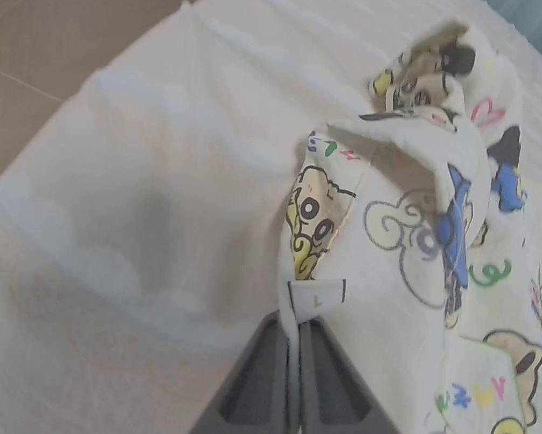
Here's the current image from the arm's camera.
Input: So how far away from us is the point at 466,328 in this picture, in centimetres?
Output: 11.1
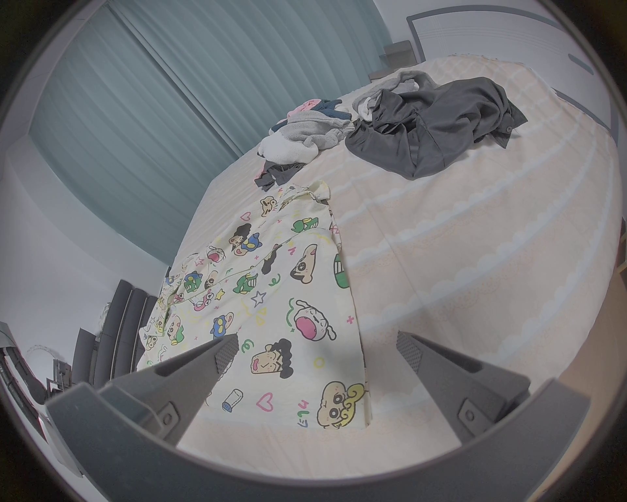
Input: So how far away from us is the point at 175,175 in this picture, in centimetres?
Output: 117.7
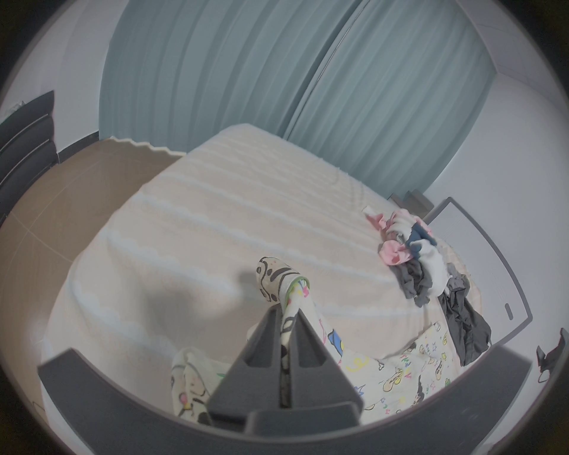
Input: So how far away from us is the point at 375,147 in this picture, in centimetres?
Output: 110.0
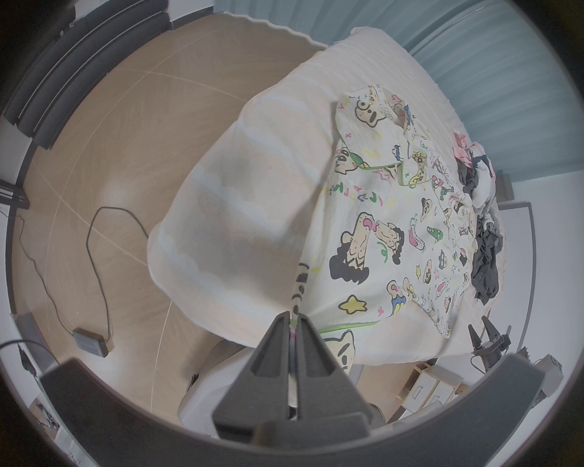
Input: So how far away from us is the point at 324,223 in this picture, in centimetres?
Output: 12.2
